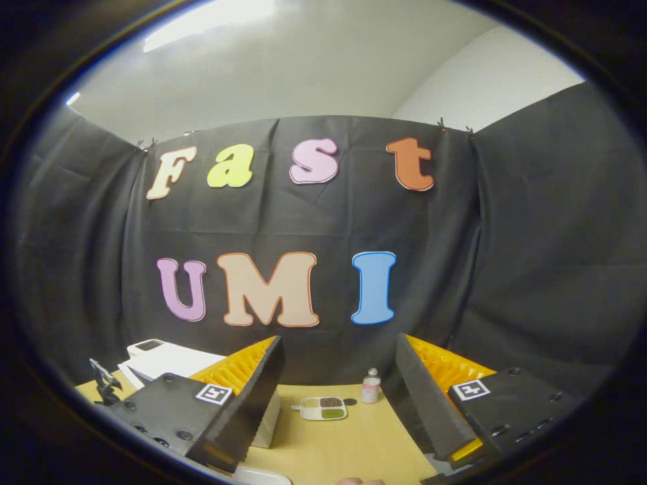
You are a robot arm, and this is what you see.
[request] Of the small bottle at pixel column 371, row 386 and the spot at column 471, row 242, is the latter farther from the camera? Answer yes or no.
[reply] yes
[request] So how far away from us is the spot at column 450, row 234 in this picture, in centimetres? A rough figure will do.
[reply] It's about 71 centimetres away.
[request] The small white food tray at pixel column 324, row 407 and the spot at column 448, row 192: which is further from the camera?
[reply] The spot at column 448, row 192, by depth.
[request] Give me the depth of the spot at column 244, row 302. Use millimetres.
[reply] 719 millimetres or so.
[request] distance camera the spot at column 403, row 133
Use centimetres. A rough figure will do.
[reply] I'd say 77 centimetres.
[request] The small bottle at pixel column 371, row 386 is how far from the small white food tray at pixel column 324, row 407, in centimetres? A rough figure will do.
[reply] Around 19 centimetres, point to point.
